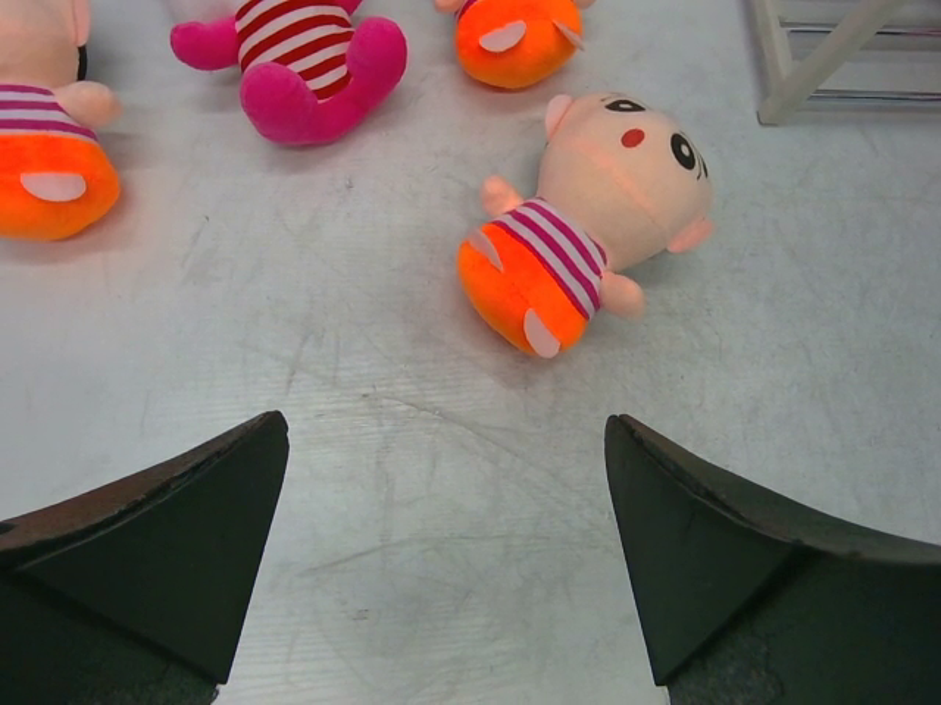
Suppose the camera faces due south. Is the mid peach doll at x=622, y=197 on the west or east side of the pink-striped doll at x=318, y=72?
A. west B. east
A

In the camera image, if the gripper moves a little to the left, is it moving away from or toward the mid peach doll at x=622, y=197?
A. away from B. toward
A

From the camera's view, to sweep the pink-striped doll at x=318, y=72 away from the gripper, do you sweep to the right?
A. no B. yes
A

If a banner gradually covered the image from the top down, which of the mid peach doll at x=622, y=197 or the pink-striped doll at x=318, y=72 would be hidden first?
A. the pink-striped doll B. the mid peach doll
A

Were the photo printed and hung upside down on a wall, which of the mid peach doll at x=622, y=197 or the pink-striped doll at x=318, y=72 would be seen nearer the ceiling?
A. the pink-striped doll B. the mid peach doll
B

